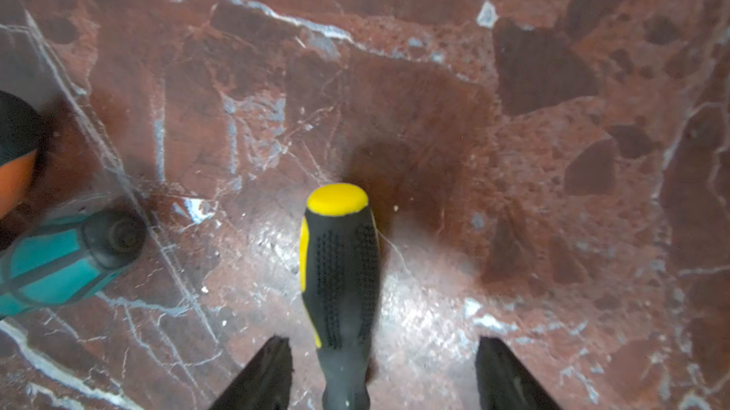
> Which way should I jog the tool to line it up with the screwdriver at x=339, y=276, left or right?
Left
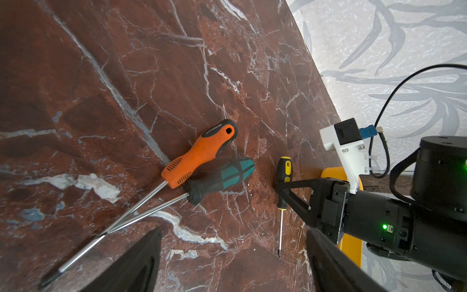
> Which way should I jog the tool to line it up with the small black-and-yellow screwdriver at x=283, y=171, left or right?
Right
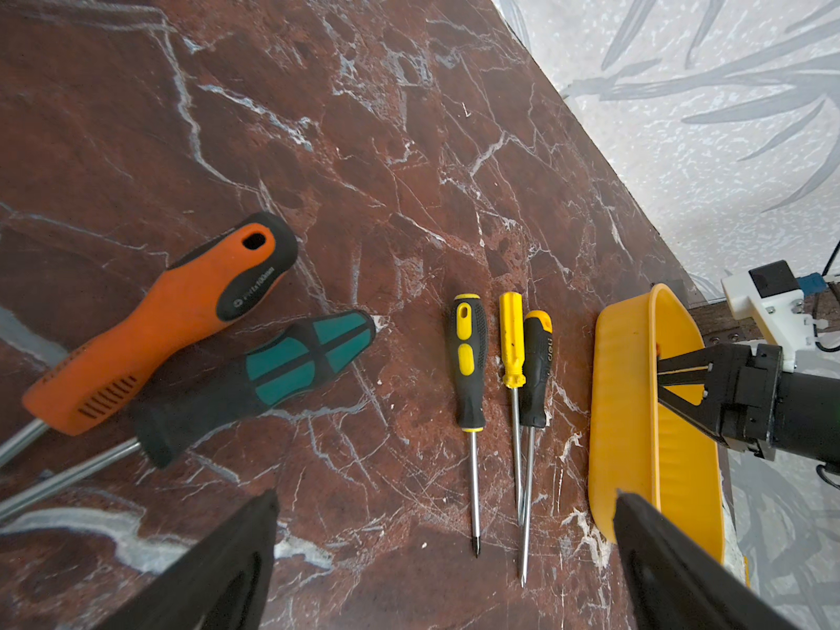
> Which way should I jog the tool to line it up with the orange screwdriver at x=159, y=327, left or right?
Left
